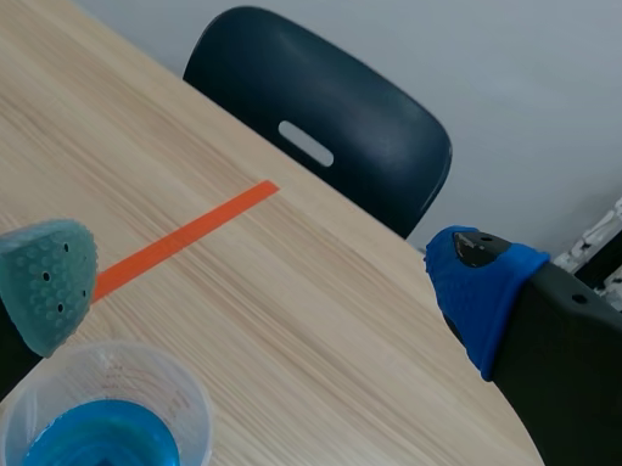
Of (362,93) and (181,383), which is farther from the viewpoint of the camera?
(362,93)

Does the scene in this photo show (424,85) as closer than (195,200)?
No

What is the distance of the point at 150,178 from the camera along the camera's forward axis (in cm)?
47.2

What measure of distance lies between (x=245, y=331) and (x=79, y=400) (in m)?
0.14

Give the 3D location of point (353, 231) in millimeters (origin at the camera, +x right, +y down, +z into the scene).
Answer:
(47, -1, 531)

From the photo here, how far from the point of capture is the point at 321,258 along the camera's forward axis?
0.48 metres

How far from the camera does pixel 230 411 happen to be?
33.4 cm

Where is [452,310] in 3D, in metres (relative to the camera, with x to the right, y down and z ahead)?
(0.033, 0.018, 0.112)

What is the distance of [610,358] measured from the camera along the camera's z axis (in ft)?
0.23

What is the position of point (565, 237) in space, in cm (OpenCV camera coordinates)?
(89.9, 1.7, 168.0)

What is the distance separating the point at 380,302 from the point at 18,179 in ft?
1.14

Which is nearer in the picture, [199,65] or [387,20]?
[199,65]

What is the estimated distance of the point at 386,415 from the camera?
1.247ft

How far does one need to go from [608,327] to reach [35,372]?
23.8 centimetres

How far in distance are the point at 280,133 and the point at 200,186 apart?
304 mm

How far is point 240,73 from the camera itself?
72.6cm

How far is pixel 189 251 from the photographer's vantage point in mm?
425

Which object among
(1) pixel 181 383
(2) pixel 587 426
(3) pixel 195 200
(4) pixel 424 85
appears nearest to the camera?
(2) pixel 587 426

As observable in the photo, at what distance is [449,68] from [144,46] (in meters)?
0.75

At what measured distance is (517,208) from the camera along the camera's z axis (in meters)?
1.57

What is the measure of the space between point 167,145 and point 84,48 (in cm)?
20.6

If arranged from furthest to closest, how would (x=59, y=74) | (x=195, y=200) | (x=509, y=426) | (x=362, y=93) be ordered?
(x=362, y=93), (x=59, y=74), (x=195, y=200), (x=509, y=426)

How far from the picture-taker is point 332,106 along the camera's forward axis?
2.294 feet
